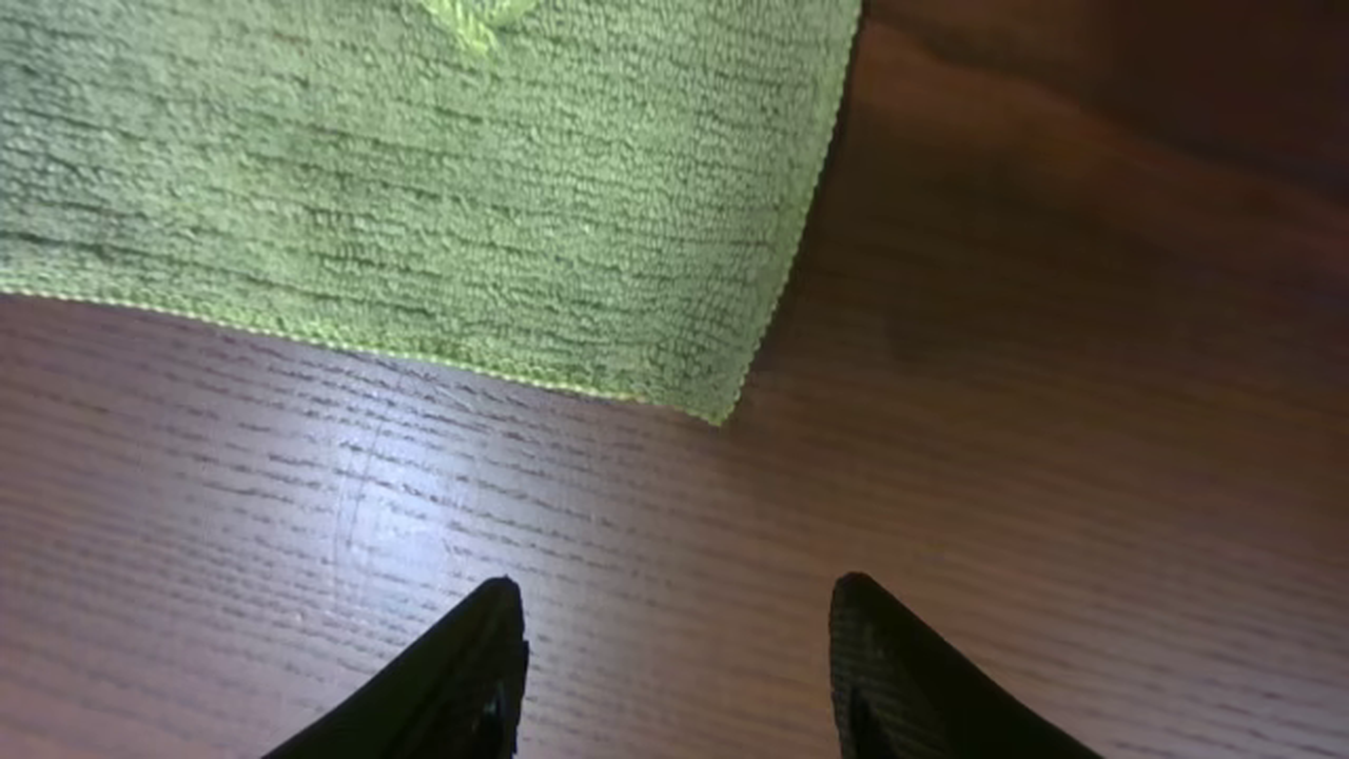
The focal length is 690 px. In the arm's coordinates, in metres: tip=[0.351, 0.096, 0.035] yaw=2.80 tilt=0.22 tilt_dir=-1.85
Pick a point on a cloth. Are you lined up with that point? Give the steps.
Cloth: pixel (494, 197)
Where the gripper would land: (672, 499)
Error right in the picture ≈ -0.033 m
Error up in the picture ≈ 0.059 m
Picture right, in the arm's axes = (cos(yaw), sin(yaw)) = (cos(2.80), sin(2.80)) = (-0.942, 0.335)
Picture up, in the arm's axes = (-sin(yaw), cos(yaw)) = (-0.335, -0.942)
Move = error right · picture right + error up · picture up = -0.033 · (-0.942, 0.335) + 0.059 · (-0.335, -0.942) = (0.011, -0.067) m
Target = tip + move = (0.351, 0.096) + (0.011, -0.067) = (0.362, 0.029) m
Distance to move = √(0.011² + (-0.067)²) = 0.068 m
Lined up (within 0.02 m)? 0.068 ≥ 0.02, so no
